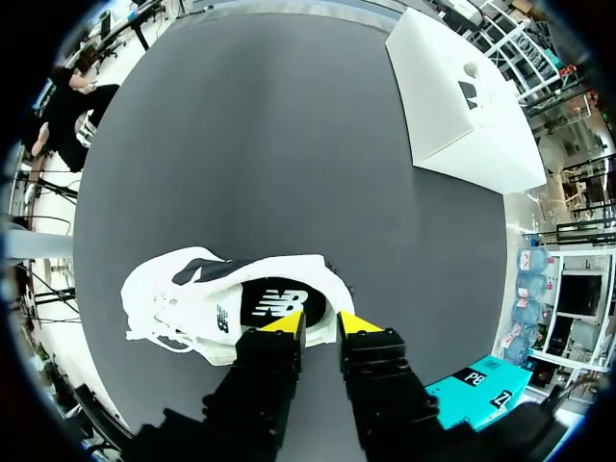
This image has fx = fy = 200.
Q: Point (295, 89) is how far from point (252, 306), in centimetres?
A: 32.4
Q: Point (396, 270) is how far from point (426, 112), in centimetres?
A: 24.5
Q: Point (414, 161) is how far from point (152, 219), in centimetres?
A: 40.9
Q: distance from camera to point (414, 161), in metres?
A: 0.284
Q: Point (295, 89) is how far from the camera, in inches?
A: 10.4
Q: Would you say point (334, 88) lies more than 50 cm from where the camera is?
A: no
